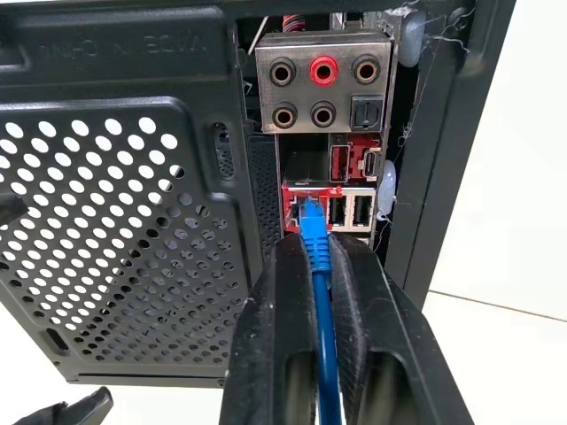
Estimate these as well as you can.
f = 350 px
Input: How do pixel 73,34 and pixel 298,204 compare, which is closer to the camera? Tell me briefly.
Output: Pixel 73,34 sits closer.
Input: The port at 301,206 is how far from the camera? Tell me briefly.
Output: Approximately 4.6 inches.
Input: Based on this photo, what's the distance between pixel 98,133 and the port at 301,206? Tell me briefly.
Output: Straight line: 2.7 inches.
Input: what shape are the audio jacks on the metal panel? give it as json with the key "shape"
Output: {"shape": "round"}
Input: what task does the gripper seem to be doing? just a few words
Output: plugging in or unplugging a network cable
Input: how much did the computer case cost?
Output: can't tell from the photo
